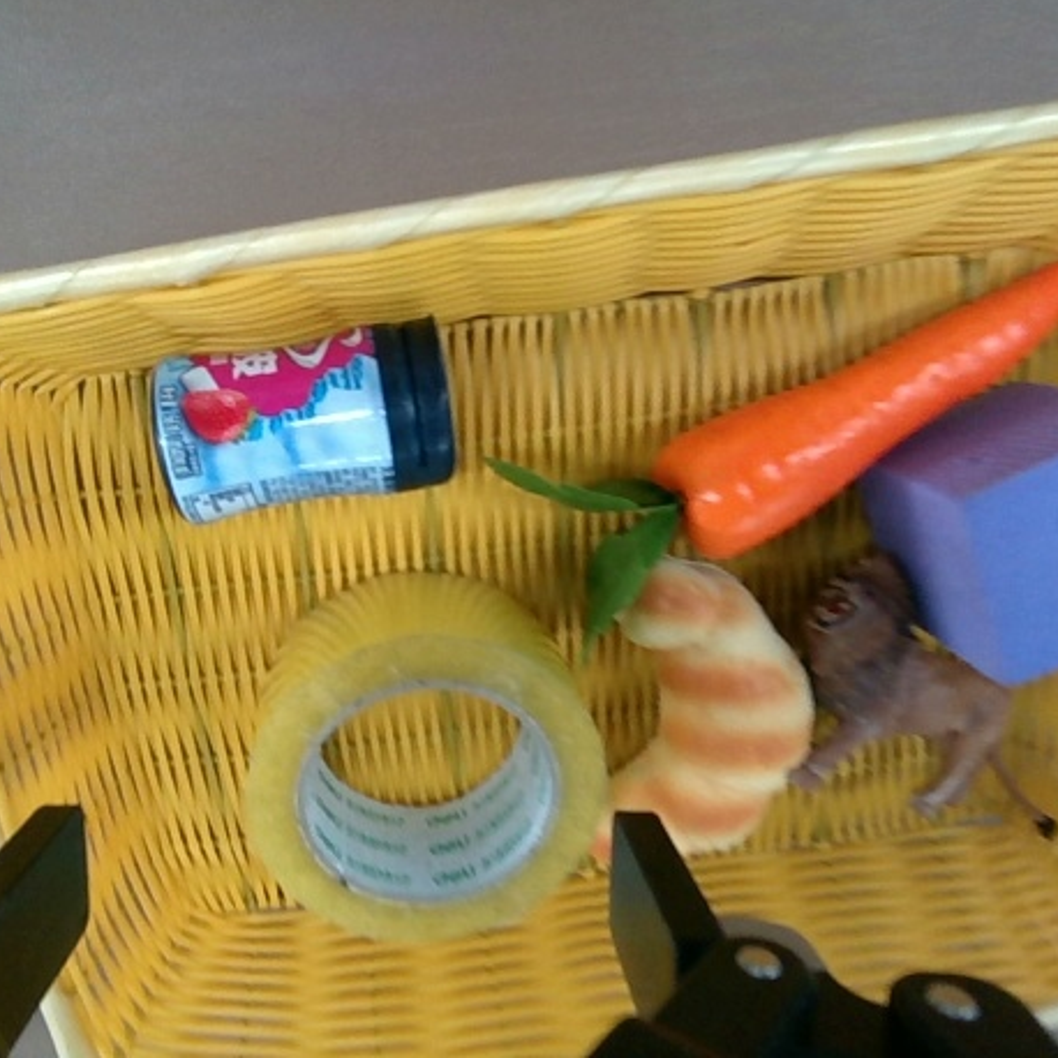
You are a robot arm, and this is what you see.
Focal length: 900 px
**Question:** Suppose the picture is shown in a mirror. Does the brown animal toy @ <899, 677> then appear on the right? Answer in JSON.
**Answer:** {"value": "no"}

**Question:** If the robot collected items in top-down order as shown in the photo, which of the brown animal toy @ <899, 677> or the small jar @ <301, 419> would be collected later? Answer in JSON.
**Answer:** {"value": "the brown animal toy"}

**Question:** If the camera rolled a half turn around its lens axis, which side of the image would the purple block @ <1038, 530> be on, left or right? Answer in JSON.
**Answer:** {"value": "left"}

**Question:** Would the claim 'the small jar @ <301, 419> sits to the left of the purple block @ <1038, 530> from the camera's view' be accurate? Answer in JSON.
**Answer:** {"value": "yes"}

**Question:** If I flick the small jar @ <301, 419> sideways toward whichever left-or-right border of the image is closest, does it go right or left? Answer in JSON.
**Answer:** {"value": "left"}

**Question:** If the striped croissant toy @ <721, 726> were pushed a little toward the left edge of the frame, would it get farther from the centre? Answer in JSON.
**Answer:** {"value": "no"}

